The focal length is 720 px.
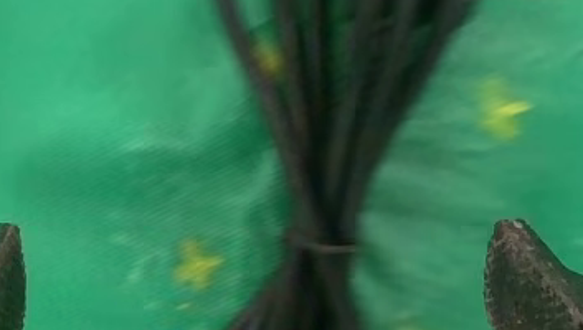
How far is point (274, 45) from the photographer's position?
6.57 inches

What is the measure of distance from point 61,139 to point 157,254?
3.8 centimetres

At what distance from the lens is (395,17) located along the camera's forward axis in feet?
0.50

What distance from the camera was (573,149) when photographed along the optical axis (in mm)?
165

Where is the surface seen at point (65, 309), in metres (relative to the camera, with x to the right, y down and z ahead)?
(-0.059, 0.037, 0.179)

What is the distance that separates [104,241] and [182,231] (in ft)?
0.07

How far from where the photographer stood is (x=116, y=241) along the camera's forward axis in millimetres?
176

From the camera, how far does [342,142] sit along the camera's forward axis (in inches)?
6.23

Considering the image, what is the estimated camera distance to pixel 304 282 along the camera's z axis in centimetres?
16.1

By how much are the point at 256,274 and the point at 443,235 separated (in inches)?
1.76

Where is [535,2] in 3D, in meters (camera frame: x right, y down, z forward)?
(0.052, -0.035, 0.163)

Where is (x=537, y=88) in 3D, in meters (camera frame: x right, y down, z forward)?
(0.053, -0.016, 0.165)

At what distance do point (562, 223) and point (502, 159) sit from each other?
19 millimetres

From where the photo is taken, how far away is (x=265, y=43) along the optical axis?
0.17 m

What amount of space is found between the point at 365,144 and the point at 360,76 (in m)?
0.01

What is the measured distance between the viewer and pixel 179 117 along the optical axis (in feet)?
0.56

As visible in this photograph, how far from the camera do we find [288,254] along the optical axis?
162mm

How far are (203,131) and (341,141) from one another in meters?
0.04
